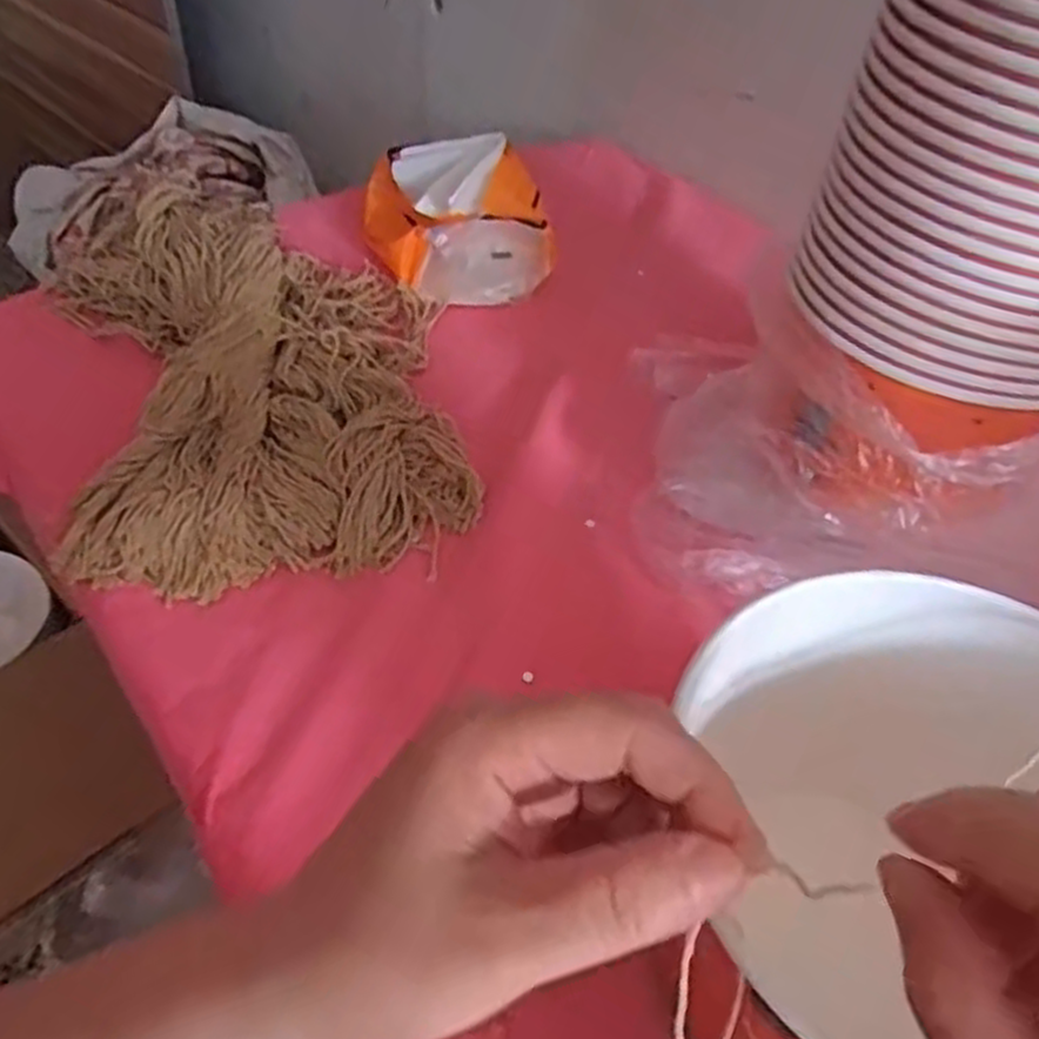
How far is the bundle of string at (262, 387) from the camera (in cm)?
52.7
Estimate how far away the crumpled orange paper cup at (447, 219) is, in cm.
62.7
